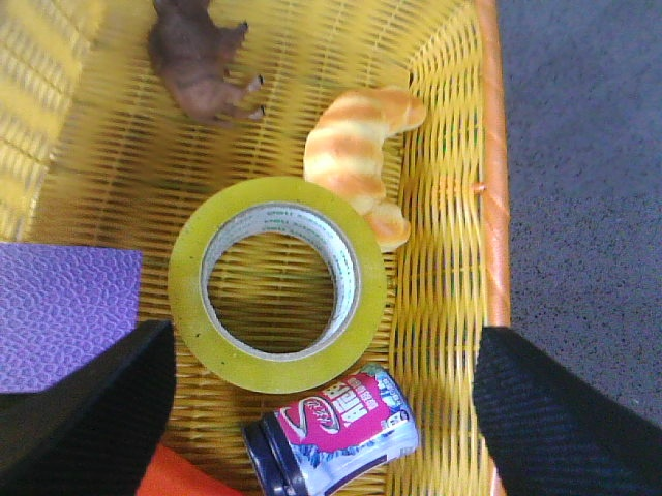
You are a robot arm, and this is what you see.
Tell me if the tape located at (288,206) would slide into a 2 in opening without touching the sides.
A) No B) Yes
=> A
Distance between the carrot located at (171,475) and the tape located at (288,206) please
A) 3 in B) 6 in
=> B
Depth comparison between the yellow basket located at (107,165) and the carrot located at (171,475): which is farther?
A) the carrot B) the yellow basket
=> B
